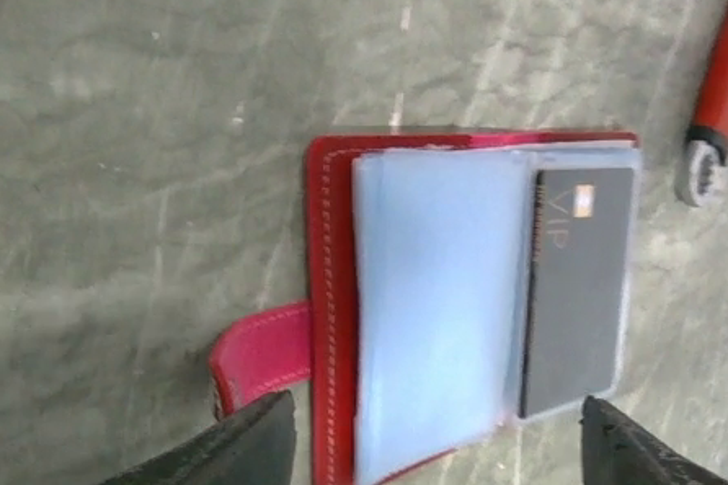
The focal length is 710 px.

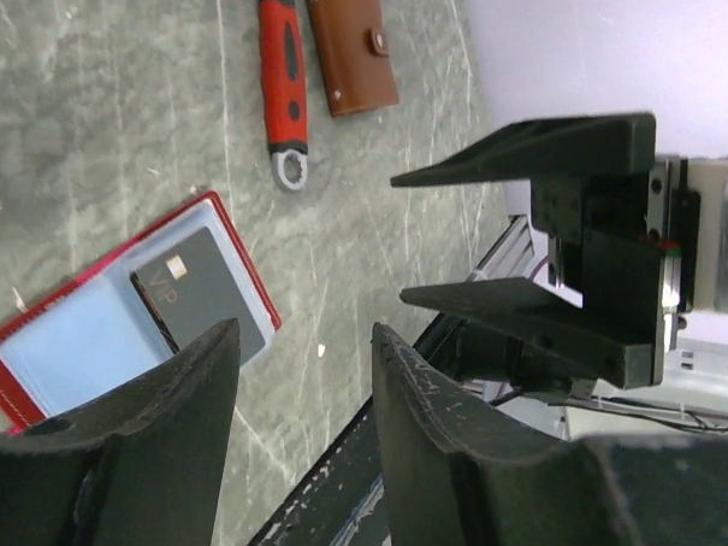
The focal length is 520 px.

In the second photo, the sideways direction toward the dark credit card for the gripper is left.
